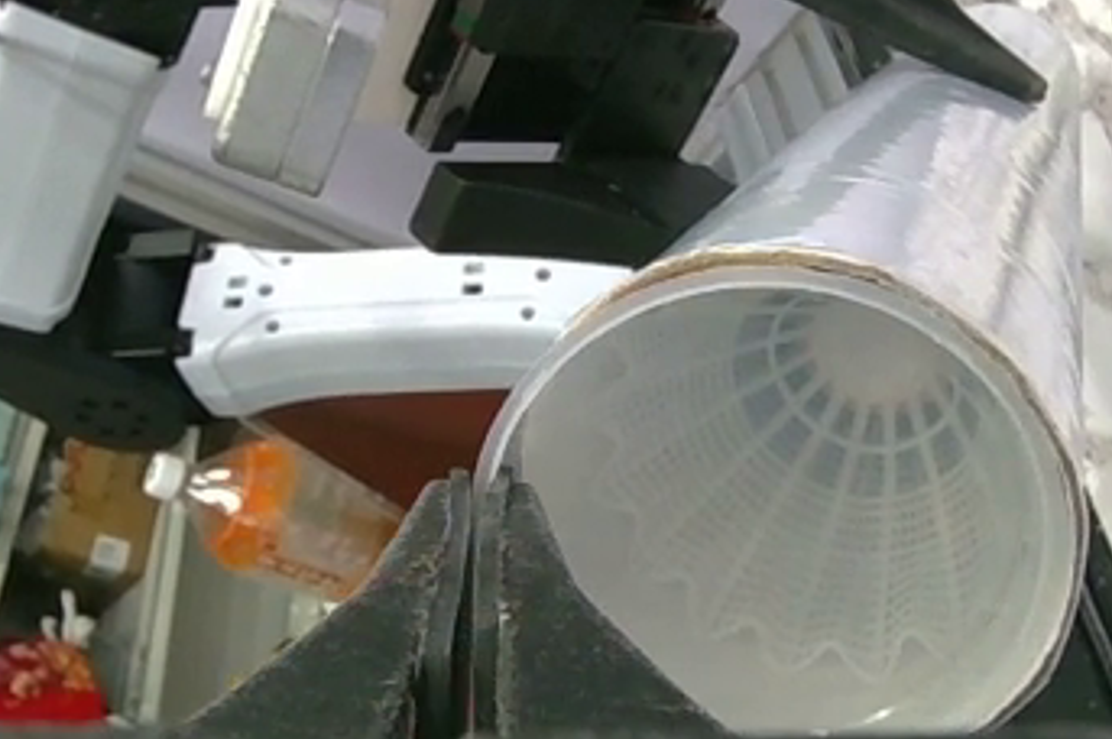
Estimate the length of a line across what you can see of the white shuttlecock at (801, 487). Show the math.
Real span ≈ 7.0 cm
Opposite edges: (617, 302), (1013, 699)
Span in the image = √((1013 - 617)² + (699 - 302)²) = 561 px
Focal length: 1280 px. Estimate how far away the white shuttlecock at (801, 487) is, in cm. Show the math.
Distance from the camera = focal length · real span / span in the image = 1280 · 7.0 / 561 = 16.0 cm
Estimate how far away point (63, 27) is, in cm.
37.5
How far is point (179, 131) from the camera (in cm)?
74.3
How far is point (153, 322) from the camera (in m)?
0.537
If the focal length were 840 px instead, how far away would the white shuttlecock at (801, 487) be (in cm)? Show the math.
Distance from the camera = focal length · real span / span in the image = 840 · 7.0 / 561 = 10.5 cm
